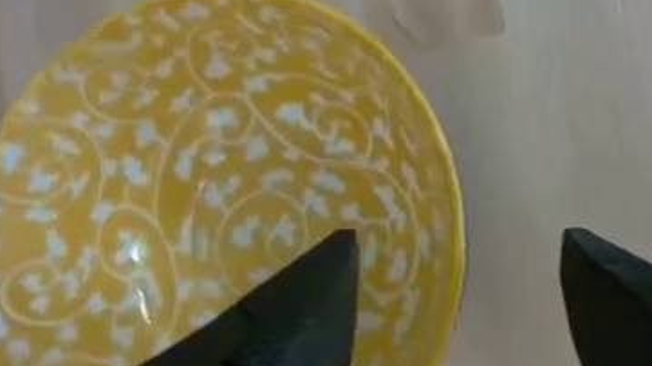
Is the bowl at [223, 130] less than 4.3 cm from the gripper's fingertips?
No
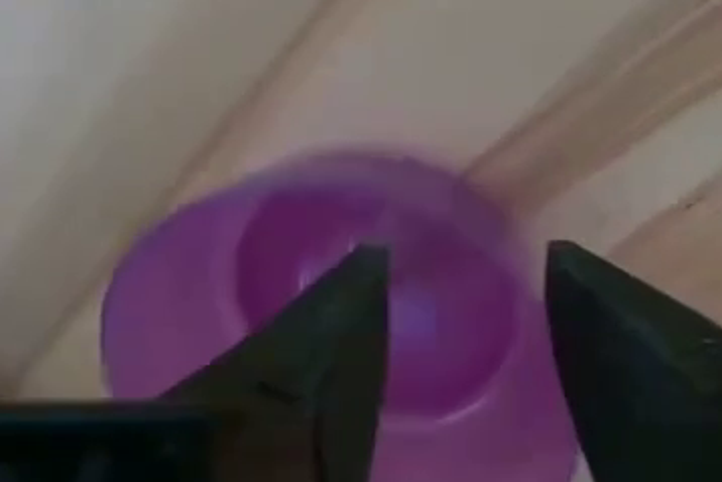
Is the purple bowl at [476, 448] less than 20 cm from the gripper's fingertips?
Yes
